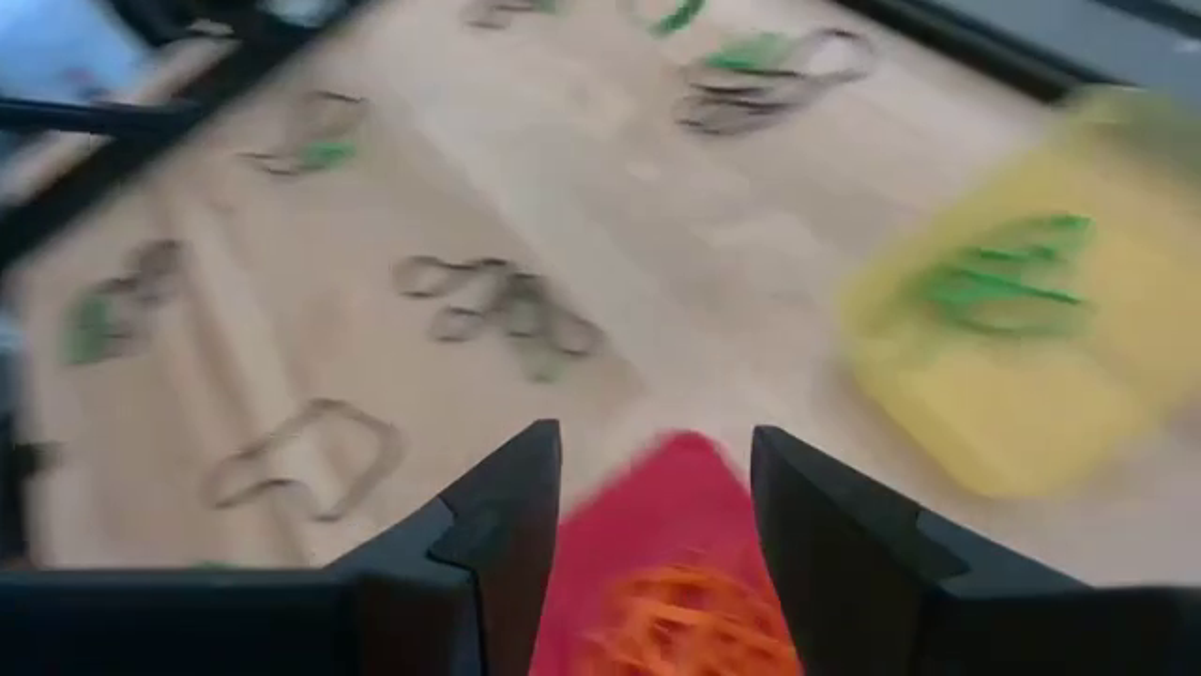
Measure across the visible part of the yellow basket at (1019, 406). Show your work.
Physical size ≈ 14.1 cm
Edge pixels: (980, 191), (1163, 418)
Apparent size = √((1163 - 980)² + (418 - 191)²) = 292 px
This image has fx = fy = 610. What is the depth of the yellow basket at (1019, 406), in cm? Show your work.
Distance from the camera = focal length · physical size / apparent size = 610 · 14.1 / 292 = 29.5 cm
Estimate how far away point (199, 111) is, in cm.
62.8
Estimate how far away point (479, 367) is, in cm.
40.9
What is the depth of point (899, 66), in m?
0.418
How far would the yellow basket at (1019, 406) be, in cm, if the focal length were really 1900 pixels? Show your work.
Distance from the camera = focal length · physical size / apparent size = 1900 · 14.1 / 292 = 91.7 cm
